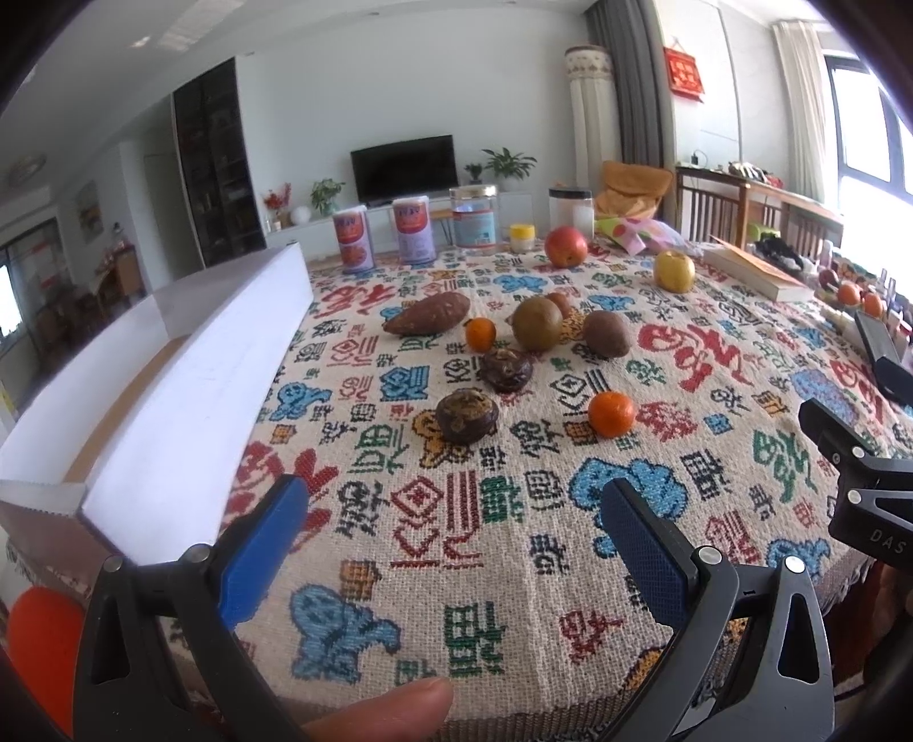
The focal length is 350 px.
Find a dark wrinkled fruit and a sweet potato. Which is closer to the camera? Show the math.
Dark wrinkled fruit: pixel (466, 415), depth ≈ 22.7 cm
Sweet potato: pixel (427, 313), depth ≈ 35.5 cm
Depths: 22.7 < 35.5
Answer: dark wrinkled fruit
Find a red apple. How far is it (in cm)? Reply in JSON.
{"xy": [566, 245], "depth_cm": 48.5}
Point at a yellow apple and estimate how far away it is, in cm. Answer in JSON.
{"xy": [674, 270], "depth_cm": 39.3}
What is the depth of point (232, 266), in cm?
45.6
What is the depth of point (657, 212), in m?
2.089
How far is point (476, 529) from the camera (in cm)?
18.0
